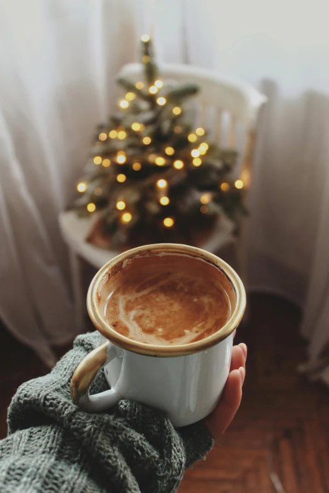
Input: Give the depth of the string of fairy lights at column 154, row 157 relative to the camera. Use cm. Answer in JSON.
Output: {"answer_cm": 153.0}
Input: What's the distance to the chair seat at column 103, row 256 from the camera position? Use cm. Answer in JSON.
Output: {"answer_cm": 158.7}
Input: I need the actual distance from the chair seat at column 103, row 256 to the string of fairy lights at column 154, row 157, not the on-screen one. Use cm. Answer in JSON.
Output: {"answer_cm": 24.5}
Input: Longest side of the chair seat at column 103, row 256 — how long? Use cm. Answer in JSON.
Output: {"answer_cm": 39.0}
